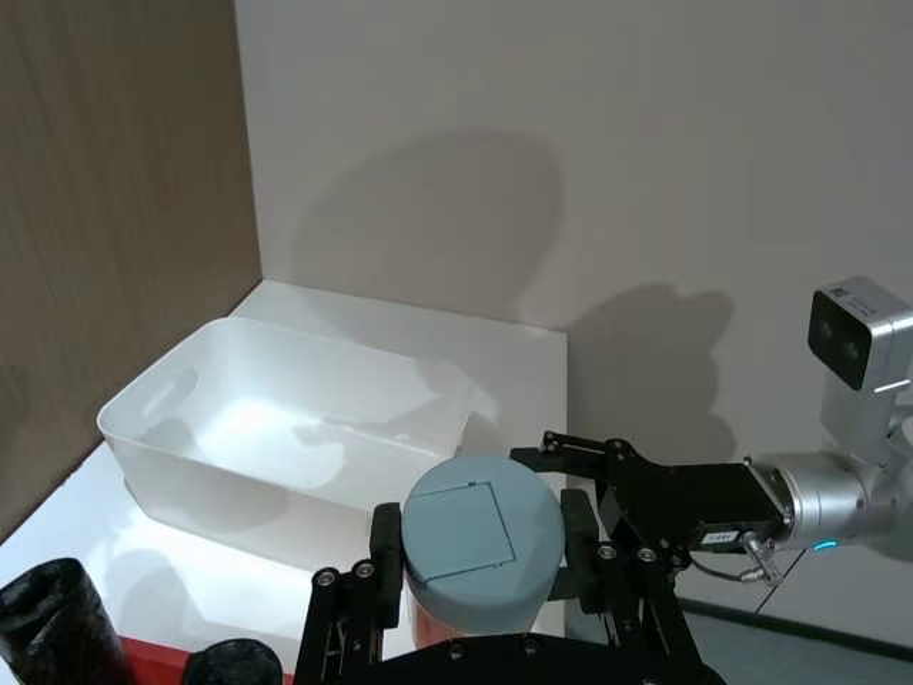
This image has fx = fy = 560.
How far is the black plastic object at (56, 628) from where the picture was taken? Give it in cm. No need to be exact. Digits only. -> 29
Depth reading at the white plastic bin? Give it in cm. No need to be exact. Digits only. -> 62
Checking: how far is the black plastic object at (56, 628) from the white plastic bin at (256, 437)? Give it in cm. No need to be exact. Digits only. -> 33
